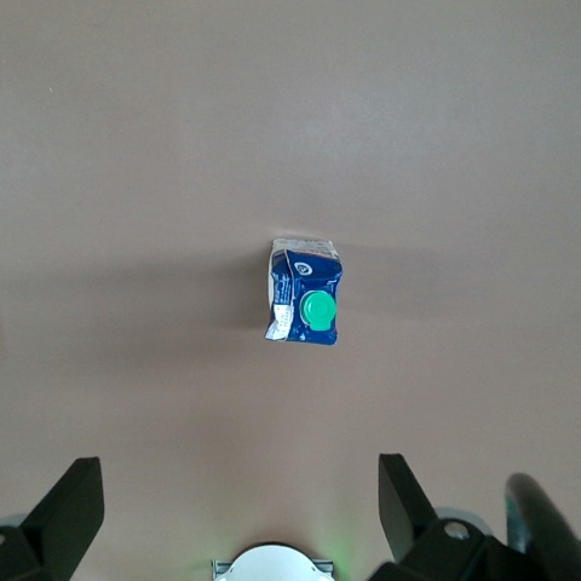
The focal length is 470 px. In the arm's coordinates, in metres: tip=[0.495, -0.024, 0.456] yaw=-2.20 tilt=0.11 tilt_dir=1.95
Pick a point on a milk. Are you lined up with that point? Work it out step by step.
Milk: at (304, 308)
Going straight down, the gripper lands at: (273, 298)
Offset right in the image ≈ 0.027 m
Offset up in the image ≈ -0.009 m
Image right, in the arm's axes = (cos(yaw), sin(yaw)) = (cos(-2.20), sin(-2.20)) = (-0.589, -0.808)
Image up, in the arm's axes = (-sin(yaw), cos(yaw)) = (0.808, -0.589)
Move = offset right × image right + offset up × image up = 0.027 × (-0.589, -0.808) + (-0.009) × (0.808, -0.589) = (-0.023, -0.017) m
Target = tip + move = (0.495, -0.024) + (-0.023, -0.017) = (0.472, -0.041) m
Distance to move = √((-0.023)² + (-0.017)²) = 0.029 m
Lined up (within 0.02 m)? 0.029 ≥ 0.02, so no
